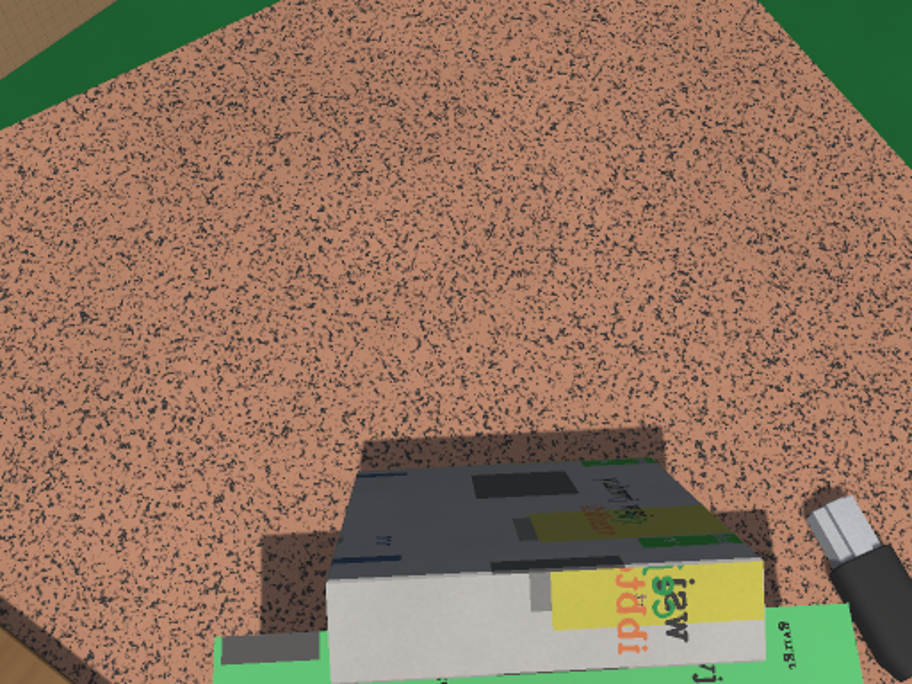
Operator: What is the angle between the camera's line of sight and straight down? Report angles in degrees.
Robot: 25
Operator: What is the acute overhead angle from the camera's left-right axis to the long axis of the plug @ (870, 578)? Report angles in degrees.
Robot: 67
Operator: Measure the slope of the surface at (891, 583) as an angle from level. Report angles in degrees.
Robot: 0
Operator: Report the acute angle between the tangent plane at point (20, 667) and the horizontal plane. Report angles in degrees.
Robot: 0
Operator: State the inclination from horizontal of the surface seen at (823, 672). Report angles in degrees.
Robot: 0
